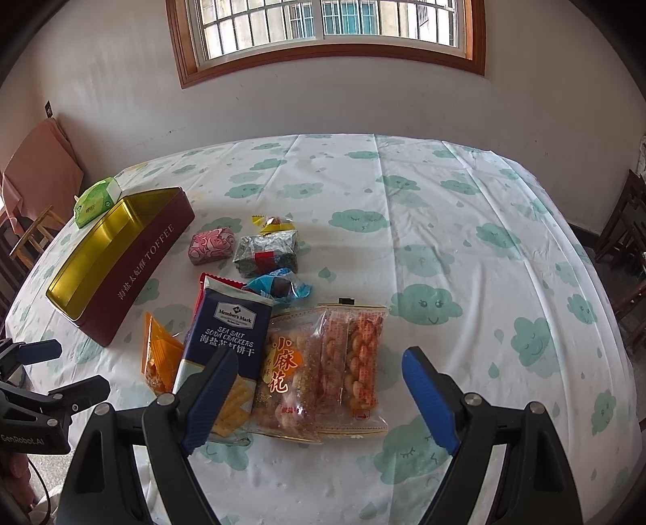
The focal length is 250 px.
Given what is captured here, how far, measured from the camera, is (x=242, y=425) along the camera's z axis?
13.3 cm

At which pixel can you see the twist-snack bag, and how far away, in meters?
(324, 363), 0.158 meters

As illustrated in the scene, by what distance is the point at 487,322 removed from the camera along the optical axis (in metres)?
0.185

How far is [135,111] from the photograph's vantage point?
1007 millimetres

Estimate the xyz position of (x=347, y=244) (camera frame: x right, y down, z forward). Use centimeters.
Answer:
(3.1, -3.7, 26.2)

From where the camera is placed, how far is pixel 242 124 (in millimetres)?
1082

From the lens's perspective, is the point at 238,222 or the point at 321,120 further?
the point at 321,120

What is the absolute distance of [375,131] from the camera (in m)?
1.019

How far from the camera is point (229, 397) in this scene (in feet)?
0.455

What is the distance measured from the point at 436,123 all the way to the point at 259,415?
4.224ft

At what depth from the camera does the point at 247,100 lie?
0.982 meters

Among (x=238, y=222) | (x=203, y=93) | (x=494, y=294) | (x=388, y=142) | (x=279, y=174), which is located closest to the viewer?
(x=494, y=294)

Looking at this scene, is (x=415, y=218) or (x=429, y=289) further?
(x=415, y=218)

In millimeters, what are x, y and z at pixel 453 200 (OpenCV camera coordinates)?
(196, -115, 309)

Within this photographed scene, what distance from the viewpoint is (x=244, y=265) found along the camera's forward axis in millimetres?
229

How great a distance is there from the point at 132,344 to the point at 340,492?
23.3cm

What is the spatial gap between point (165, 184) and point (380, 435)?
1.889ft

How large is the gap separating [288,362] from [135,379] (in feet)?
0.520
